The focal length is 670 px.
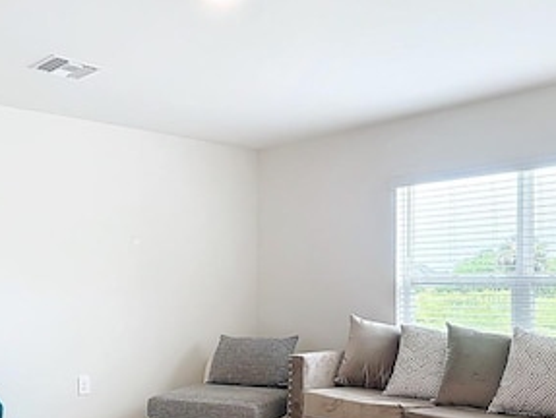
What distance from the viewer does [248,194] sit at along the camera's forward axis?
5.98 meters

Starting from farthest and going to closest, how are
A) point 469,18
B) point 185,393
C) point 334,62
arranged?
point 185,393, point 334,62, point 469,18

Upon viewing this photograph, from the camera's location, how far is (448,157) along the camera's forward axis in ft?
15.1

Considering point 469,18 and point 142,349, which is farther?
point 142,349

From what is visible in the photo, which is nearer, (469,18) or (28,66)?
(469,18)

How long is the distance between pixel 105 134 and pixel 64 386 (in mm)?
1868

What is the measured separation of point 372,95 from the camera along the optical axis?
170 inches

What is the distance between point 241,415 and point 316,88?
2134 millimetres

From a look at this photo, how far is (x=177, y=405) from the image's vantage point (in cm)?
446

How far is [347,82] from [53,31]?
1666 millimetres

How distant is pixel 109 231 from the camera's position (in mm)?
5015

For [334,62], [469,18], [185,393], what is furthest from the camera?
[185,393]

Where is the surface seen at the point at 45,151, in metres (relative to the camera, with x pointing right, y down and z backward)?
(-1.62, -0.39, -4.71)

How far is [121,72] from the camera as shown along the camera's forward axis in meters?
3.84

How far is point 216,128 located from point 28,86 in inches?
60.3

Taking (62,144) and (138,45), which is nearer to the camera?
(138,45)

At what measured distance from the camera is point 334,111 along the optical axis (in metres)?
4.69

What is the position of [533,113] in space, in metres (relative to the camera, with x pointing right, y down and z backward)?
(1.56, -0.57, -4.20)

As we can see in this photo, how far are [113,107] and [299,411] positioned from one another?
240 centimetres

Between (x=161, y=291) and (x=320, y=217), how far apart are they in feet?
4.60

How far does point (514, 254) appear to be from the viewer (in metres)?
4.26

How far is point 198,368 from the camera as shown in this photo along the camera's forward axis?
5.51 metres

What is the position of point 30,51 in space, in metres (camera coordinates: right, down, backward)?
(-1.26, -0.79, -3.49)
